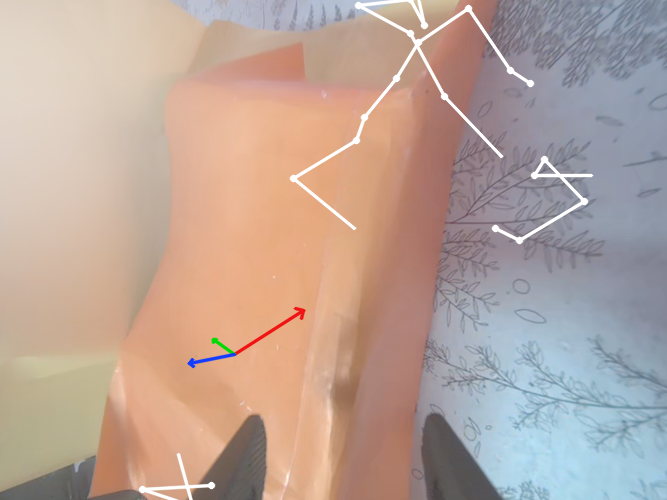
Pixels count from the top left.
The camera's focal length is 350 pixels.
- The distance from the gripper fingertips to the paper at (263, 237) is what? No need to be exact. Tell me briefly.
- The Euclidean distance from the gripper fingertips to the paper at (263, 237) is 7 cm.
